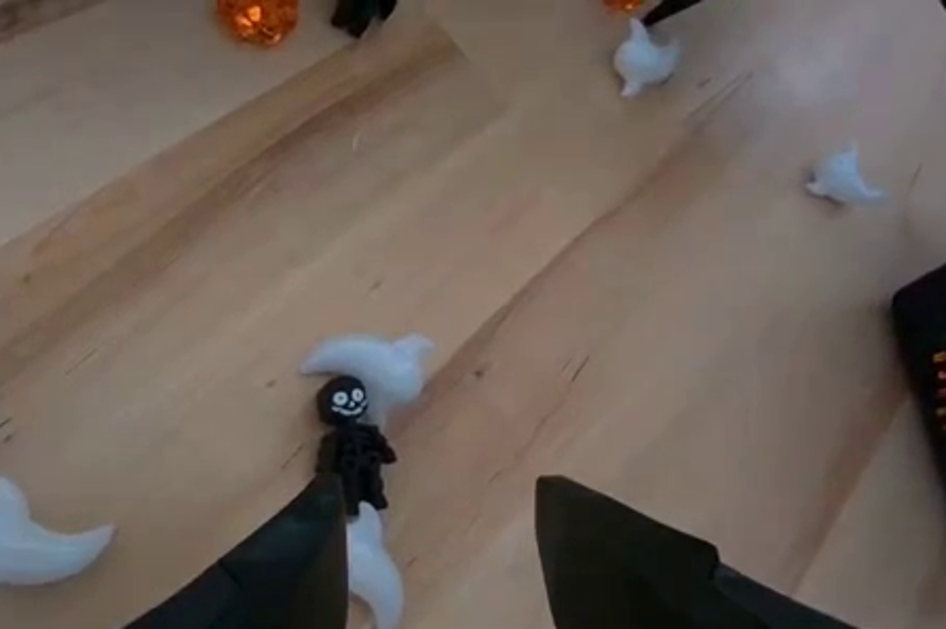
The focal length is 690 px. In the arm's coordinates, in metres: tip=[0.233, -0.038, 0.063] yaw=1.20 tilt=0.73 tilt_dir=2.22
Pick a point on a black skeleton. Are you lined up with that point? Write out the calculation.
Black skeleton: at (353, 440)
Going straight down, the gripper lands at: (313, 528)
Error right in the picture ≈ 0.007 m
Error up in the picture ≈ 0.021 m
Picture right, in the arm's axes = (cos(yaw), sin(yaw)) = (cos(1.20), sin(1.20)) = (0.362, 0.932)
Picture up, in the arm's axes = (-sin(yaw), cos(yaw)) = (-0.932, 0.362)
Move = error right × picture right + error up × picture up = 0.007 × (0.362, 0.932) + 0.021 × (-0.932, 0.362) = (-0.017, 0.014) m
New position = tip + move = (0.233, -0.038) + (-0.017, 0.014) = (0.216, -0.024) m
Distance to move = √((-0.017)² + 0.014²) = 0.022 m
Lined up (within 0.02 m)? 0.022 ≥ 0.02, so no
